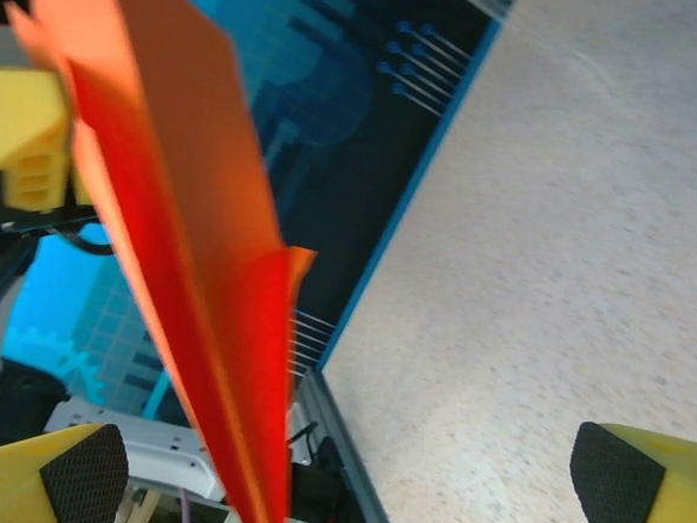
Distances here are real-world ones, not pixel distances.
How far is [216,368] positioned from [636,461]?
9.7 cm

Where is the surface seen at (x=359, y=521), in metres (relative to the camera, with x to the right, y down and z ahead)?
(0.012, 0.288, 0.509)

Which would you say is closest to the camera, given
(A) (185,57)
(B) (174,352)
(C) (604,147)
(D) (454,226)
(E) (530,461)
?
(B) (174,352)

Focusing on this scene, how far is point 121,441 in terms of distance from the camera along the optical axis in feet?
0.301

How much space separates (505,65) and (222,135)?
640 mm

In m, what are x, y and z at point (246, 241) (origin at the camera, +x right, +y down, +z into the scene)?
(-0.035, -0.007, 0.159)

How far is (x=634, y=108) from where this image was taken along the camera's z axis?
42.1 centimetres

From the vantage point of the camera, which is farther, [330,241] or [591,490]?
[330,241]

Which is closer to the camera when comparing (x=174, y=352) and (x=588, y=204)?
(x=174, y=352)

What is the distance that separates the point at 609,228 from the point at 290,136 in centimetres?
54.6

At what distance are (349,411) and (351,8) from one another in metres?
0.638

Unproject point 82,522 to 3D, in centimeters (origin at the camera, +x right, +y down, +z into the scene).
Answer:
(-4.6, 4.5, 7.8)

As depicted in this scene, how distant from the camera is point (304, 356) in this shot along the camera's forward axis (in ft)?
2.885

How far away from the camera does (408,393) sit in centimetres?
54.5

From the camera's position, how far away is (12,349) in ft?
2.398

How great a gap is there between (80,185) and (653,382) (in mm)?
343

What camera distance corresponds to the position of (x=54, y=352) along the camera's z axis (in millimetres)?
745

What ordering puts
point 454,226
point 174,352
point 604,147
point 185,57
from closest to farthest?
point 174,352 → point 185,57 → point 604,147 → point 454,226

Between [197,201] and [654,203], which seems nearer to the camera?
[197,201]

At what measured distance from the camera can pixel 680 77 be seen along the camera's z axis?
390mm

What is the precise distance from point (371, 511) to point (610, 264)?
1.164 ft

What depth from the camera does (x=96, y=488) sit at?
82 millimetres

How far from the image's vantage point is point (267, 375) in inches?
5.56
